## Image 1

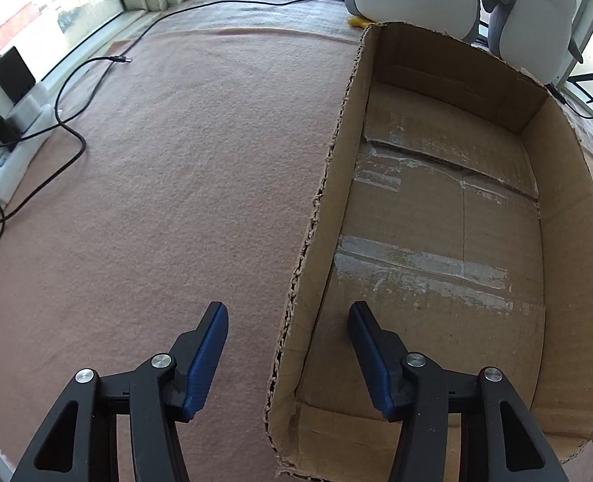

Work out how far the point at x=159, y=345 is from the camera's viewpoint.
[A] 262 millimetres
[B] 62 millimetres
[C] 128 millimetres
C
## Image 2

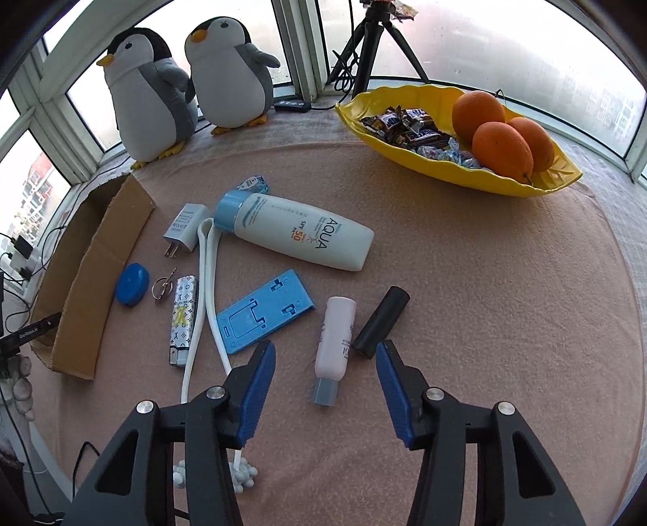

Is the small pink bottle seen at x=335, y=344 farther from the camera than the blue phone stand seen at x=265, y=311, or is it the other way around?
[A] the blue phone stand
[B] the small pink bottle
A
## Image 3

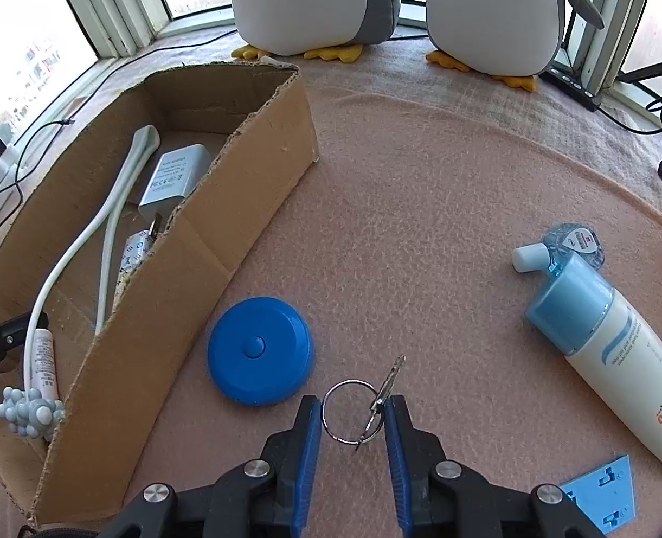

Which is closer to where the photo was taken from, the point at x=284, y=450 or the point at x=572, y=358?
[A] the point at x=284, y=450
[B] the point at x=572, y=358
A
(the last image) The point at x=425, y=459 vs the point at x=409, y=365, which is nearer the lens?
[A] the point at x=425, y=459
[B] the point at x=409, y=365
A
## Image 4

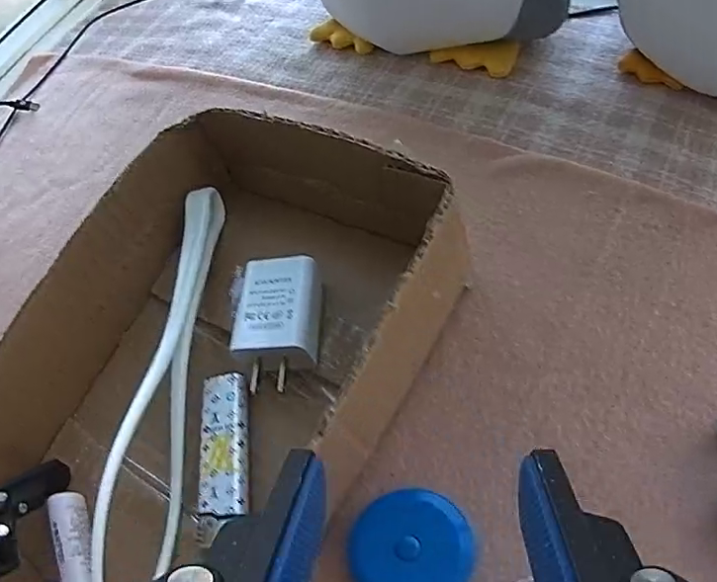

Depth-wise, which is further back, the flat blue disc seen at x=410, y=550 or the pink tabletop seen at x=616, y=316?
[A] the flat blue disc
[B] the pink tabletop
B
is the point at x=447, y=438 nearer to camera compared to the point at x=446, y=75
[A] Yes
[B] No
A
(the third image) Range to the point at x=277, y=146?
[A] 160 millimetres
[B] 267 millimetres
A
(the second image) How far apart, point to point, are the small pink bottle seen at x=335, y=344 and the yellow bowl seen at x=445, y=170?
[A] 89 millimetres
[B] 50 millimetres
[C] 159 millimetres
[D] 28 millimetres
C
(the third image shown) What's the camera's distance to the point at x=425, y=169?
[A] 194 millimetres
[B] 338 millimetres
A
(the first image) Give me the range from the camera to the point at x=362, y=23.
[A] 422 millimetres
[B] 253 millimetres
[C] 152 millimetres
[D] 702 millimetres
B
